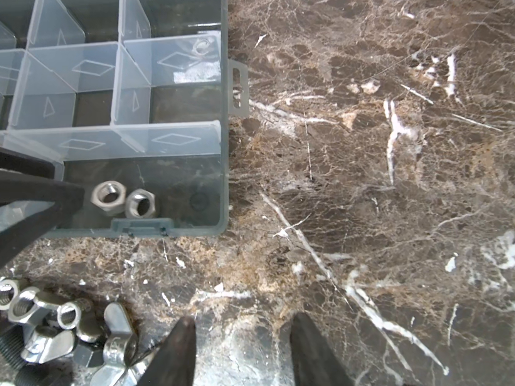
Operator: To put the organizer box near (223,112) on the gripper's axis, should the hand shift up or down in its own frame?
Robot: Up.
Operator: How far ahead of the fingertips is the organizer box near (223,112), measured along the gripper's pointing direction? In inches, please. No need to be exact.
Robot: 5 inches.
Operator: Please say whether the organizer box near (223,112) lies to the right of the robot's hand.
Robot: No.
